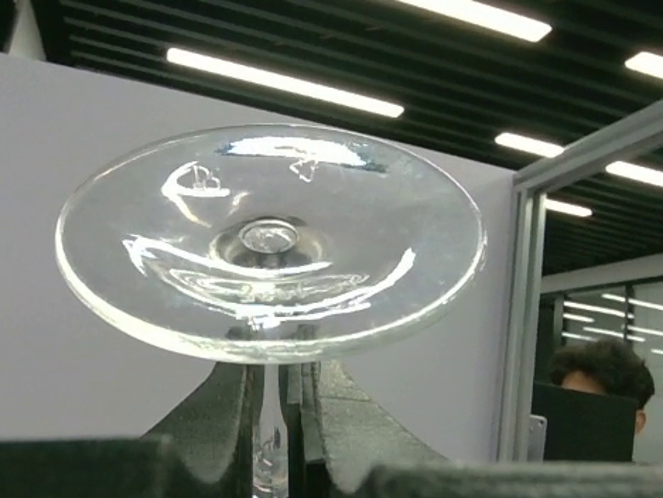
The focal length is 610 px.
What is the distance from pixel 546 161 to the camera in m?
0.76

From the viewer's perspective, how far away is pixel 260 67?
289.4cm

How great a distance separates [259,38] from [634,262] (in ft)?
11.05

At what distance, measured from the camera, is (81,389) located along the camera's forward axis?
2.021ft

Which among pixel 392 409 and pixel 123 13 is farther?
pixel 123 13

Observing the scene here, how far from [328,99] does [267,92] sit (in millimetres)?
307

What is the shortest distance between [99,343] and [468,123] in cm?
284.3

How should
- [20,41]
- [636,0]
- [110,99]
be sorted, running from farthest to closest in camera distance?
1. [20,41]
2. [636,0]
3. [110,99]

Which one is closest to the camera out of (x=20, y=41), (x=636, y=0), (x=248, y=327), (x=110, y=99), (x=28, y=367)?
(x=248, y=327)

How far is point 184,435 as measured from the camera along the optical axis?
80 millimetres

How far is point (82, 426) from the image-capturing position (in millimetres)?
611

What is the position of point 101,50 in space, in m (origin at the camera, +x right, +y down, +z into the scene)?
(-1.136, -0.976, 2.924)

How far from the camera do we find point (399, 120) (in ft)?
10.65

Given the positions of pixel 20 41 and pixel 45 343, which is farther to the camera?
pixel 20 41

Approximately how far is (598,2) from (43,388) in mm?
2255

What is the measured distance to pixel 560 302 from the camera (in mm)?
4851

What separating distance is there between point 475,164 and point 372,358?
287mm

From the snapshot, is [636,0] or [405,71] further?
[405,71]

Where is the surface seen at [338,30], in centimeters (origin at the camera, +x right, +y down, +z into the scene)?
(2.3, -91.4, 257.9)

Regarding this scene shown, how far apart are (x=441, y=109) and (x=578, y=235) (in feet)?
6.31

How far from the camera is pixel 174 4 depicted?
8.324 ft

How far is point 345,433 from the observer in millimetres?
82

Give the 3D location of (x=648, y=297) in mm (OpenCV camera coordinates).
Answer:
(2290, 357, 4614)
